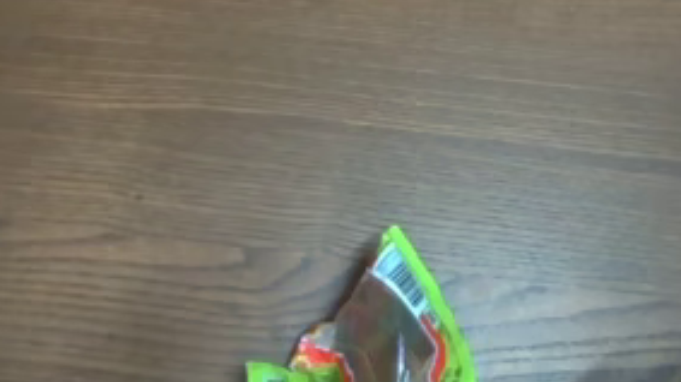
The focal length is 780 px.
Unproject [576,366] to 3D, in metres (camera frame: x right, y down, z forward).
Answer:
(0.143, 0.107, 0.470)

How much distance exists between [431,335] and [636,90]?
0.233 m

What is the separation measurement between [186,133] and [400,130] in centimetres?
13.7

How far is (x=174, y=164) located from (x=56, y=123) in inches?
3.17

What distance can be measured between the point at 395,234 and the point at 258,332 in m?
0.102

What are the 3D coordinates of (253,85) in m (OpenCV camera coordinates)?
(-0.056, -0.069, 0.513)

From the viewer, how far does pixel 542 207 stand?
498 mm

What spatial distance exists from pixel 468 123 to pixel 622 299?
0.147 m

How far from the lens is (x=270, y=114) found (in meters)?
0.508

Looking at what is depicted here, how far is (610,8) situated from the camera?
0.541m

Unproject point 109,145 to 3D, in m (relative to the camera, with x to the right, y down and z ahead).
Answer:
(-0.146, -0.029, 0.497)

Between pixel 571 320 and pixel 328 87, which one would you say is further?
pixel 328 87

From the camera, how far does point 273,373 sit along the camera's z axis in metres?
0.445

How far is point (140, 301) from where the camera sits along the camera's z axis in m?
0.470

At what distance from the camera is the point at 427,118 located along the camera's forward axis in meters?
0.512

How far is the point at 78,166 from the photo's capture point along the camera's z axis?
492 millimetres

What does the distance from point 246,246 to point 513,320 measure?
0.170 metres

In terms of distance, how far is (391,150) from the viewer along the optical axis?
1.655 ft

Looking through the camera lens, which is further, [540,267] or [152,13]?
[152,13]

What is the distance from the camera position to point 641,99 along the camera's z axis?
52.2 centimetres

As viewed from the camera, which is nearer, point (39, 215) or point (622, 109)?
point (39, 215)
